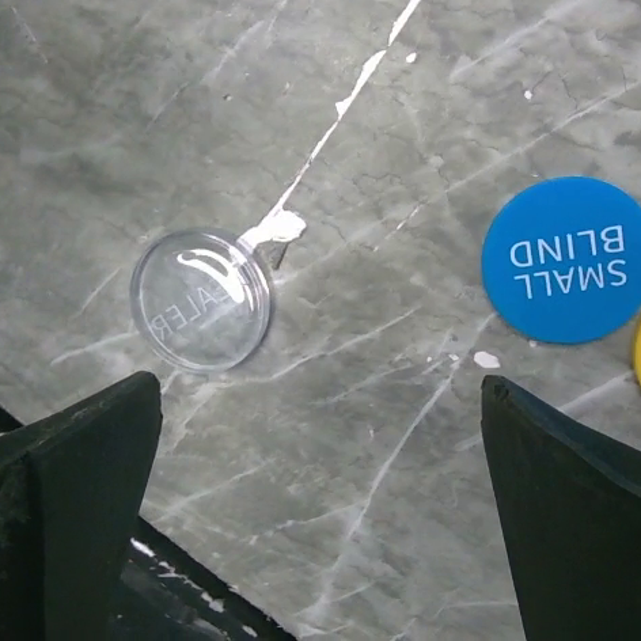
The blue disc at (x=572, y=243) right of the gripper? Yes
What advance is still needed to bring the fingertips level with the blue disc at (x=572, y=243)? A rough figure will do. 2 in
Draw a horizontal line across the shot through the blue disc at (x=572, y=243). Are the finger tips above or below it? Below
